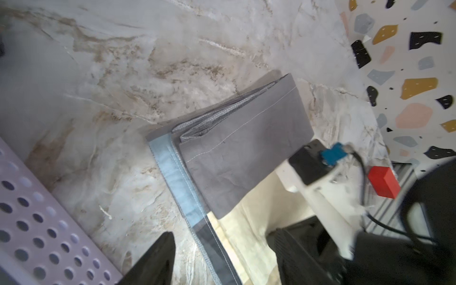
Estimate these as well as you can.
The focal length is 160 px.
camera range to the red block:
12 inches
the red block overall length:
3 inches
